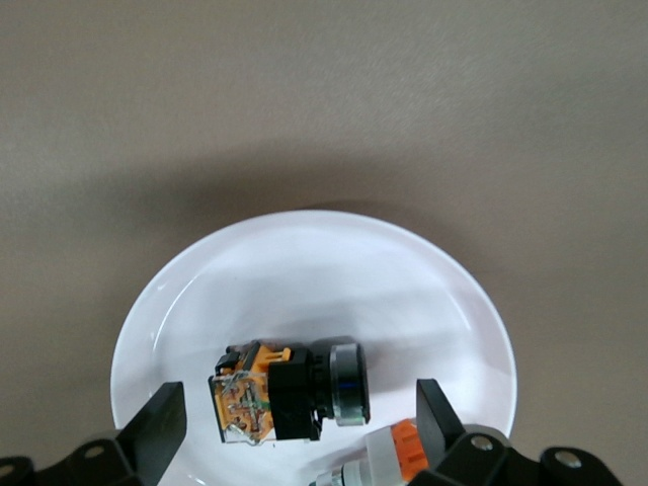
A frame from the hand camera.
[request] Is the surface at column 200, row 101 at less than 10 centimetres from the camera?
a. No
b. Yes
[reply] a
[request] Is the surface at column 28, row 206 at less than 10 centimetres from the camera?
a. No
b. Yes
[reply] a
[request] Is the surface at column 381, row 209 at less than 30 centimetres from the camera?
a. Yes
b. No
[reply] a
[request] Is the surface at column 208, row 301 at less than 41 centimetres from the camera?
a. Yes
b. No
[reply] a
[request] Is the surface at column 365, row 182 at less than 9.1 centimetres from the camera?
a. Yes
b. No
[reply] b
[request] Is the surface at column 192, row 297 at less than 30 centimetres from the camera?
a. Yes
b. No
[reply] a
